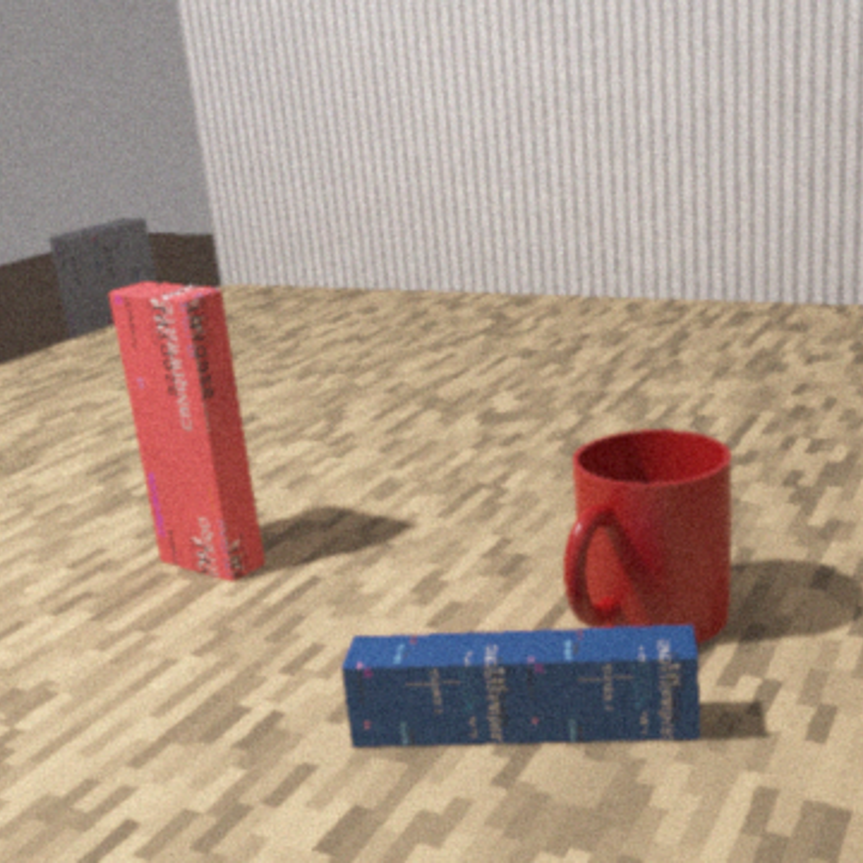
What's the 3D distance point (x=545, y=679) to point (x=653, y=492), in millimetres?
96 millimetres
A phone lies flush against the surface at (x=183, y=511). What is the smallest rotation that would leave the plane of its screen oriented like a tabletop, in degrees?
90°
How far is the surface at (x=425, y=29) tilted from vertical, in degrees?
0°
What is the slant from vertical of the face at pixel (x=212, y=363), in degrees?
0°
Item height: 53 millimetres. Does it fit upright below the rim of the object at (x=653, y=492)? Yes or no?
Yes
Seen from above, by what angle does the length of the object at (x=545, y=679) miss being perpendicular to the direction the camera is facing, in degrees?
7°
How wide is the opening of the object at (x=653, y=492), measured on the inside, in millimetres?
66 millimetres
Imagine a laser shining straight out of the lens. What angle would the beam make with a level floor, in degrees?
19°
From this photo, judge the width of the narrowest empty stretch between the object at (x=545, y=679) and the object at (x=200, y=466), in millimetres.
158 millimetres
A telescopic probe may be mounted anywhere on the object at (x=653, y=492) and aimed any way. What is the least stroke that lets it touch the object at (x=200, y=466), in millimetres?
185 millimetres
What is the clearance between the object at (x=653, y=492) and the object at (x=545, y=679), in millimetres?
26 millimetres
